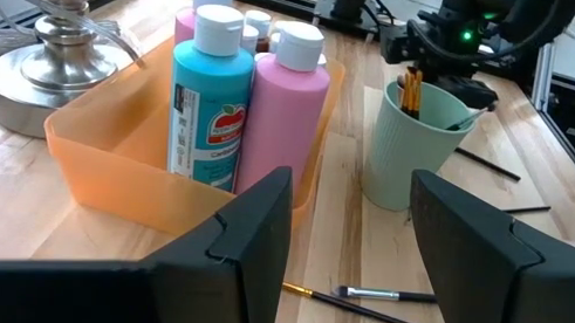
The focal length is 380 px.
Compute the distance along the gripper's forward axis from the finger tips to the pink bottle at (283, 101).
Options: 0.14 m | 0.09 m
0.14 m
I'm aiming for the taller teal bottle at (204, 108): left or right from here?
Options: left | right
left
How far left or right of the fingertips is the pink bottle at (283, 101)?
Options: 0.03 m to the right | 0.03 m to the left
0.03 m to the left
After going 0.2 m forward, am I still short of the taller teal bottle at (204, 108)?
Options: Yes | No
No
